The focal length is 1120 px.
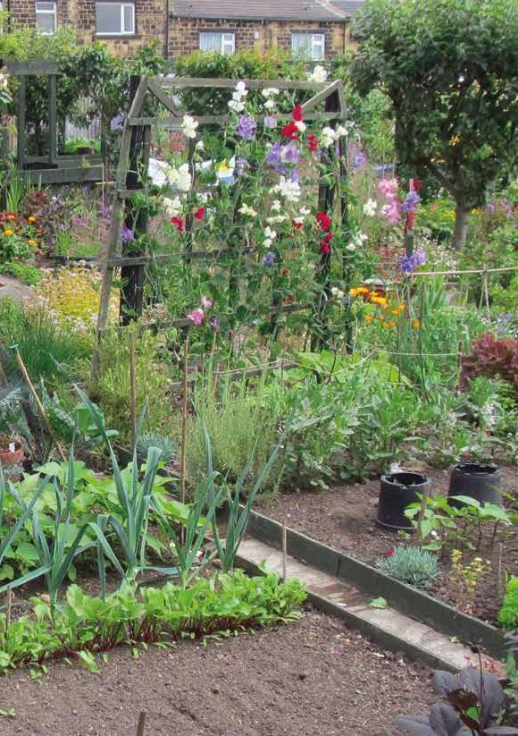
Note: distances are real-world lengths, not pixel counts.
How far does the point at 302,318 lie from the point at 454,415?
114cm

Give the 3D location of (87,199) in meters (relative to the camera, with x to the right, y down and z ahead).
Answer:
(-1.83, -1.79, 11.81)

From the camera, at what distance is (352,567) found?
4127mm

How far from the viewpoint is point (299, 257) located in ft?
19.9

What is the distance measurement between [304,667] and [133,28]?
23.9 metres

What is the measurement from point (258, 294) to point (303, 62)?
10.5 meters

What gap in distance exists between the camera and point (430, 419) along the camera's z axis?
538 centimetres

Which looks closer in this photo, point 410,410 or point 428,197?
point 410,410

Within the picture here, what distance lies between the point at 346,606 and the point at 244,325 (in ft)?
8.48

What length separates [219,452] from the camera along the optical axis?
15.5ft

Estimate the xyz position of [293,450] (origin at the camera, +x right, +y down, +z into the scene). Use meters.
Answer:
(0.15, 0.36, 4.91)

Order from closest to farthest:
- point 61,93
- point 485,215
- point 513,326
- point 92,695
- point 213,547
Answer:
point 92,695, point 213,547, point 513,326, point 485,215, point 61,93

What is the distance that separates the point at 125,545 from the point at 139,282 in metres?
2.43

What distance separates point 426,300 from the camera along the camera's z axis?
20.9 feet

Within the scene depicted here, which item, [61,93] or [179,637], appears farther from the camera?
[61,93]

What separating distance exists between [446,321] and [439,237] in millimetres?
5139

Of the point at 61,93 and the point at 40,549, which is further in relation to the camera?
the point at 61,93

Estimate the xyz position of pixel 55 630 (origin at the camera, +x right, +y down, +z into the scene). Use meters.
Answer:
(-0.61, 0.78, 3.34)

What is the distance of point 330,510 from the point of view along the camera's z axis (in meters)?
4.73

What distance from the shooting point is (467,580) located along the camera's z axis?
12.7ft

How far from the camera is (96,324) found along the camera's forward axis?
6119mm

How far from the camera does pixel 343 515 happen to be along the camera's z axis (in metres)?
4.67

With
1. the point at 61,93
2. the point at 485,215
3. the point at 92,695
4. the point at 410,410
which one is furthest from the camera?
the point at 61,93
